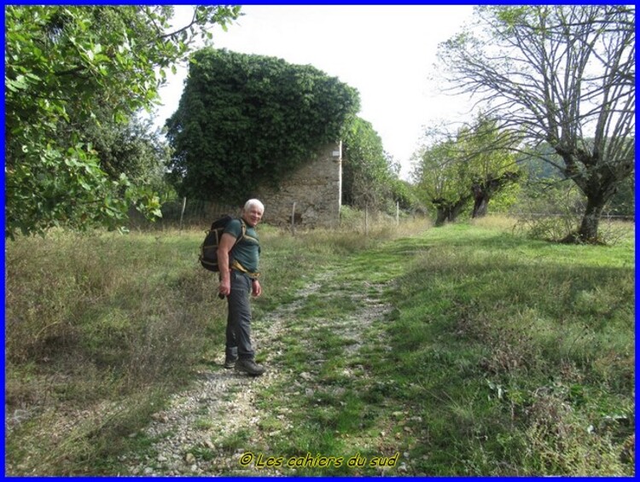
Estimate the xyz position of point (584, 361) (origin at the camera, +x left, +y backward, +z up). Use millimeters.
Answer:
(-2541, -3977, -1154)

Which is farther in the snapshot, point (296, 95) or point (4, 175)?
point (296, 95)

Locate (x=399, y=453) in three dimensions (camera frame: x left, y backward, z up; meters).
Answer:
(-0.58, -3.02, -1.55)

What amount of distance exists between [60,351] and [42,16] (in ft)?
10.4

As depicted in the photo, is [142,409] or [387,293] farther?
[387,293]

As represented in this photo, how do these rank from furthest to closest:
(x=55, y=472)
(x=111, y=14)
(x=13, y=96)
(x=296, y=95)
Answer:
1. (x=296, y=95)
2. (x=111, y=14)
3. (x=13, y=96)
4. (x=55, y=472)

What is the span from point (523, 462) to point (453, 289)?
169 inches

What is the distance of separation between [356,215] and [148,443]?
59.4ft

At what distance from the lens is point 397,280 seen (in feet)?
28.7

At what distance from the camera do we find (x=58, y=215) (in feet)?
11.7

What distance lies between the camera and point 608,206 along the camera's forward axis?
47.2 feet

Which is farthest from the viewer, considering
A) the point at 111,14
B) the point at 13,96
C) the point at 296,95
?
the point at 296,95

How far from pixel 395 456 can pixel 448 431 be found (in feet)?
1.55

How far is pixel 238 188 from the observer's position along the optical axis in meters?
21.0

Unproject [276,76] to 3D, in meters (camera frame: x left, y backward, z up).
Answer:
(2.14, -20.59, 8.18)

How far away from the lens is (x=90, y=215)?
11.7 ft

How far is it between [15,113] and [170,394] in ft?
8.92

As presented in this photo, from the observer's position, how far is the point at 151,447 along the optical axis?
9.95 ft

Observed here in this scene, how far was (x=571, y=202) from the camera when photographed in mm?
15672

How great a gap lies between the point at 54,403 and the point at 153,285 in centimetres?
326

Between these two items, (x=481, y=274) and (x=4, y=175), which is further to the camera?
(x=481, y=274)

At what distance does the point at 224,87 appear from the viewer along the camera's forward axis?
20438mm

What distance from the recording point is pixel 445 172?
97.1 feet
